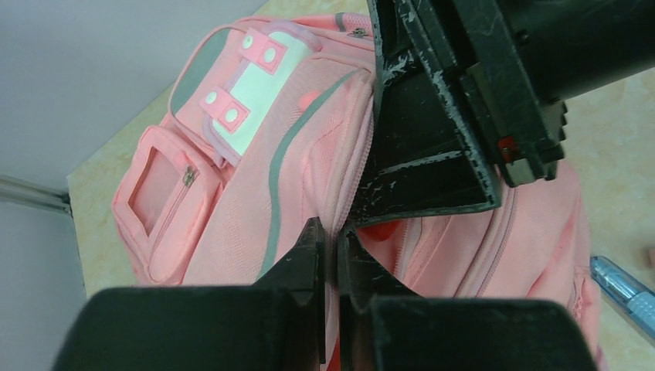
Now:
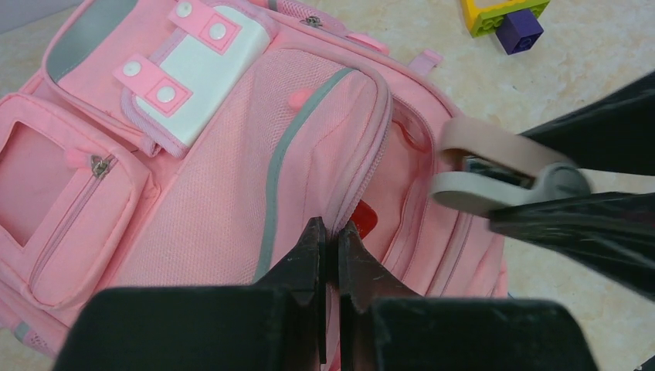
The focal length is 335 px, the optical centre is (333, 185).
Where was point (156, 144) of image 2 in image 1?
[223, 157]
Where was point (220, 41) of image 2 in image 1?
[271, 63]
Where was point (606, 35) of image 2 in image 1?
out of view
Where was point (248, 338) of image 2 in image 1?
on the gripper
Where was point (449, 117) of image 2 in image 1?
hidden
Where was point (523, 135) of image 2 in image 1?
moved
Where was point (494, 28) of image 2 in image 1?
out of view
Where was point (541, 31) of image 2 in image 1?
out of view
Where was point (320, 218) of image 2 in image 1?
moved
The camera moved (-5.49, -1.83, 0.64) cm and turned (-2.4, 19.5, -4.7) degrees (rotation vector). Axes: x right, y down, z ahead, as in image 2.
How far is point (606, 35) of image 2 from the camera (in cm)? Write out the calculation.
Match in image 1: out of view, so can't triangulate
Depth by eye ≈ 44.3 cm
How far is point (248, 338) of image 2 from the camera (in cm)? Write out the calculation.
Match in image 1: it moves with the camera, so can't triangulate
Depth by eye ≈ 3.1 cm
